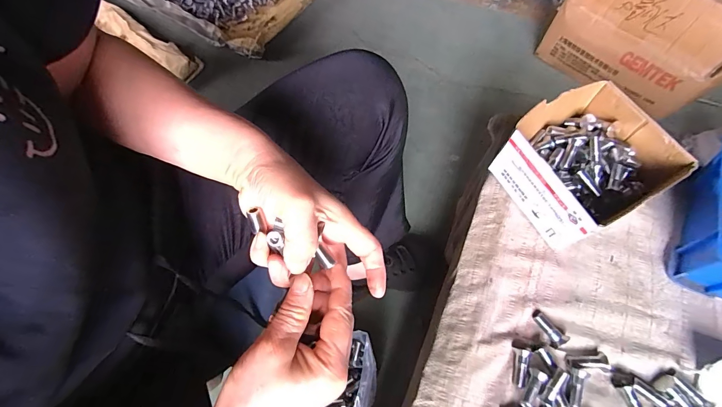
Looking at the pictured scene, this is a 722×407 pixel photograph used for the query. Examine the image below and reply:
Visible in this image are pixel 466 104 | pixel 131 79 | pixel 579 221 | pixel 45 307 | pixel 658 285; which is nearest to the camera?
pixel 45 307

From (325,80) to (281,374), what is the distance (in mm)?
281

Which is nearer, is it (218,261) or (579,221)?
(579,221)

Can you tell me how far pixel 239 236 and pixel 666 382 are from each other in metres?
0.47

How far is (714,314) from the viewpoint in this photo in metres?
0.38

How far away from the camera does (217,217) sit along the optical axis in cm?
40.7

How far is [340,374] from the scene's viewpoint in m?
0.22

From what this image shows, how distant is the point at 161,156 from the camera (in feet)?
0.95

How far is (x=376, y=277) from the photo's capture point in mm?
286

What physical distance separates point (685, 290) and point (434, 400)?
0.31 metres

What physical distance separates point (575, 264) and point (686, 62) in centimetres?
67.4

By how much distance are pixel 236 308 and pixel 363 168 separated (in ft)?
0.76

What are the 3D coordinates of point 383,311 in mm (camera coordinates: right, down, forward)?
(43, 207, 678)

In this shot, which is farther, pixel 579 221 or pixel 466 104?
pixel 466 104

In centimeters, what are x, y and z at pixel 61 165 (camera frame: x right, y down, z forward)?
(-16.0, -2.0, 19.0)

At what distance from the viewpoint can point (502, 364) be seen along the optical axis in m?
0.36

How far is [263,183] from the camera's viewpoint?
0.24m

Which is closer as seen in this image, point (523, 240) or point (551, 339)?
point (551, 339)

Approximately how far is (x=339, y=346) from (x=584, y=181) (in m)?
0.33

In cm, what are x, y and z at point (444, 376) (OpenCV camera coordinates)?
(8.4, 17.2, 35.4)

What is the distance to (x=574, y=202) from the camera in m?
0.35

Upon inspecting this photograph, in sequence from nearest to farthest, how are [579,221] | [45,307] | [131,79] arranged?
[45,307]
[131,79]
[579,221]

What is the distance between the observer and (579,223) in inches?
13.93
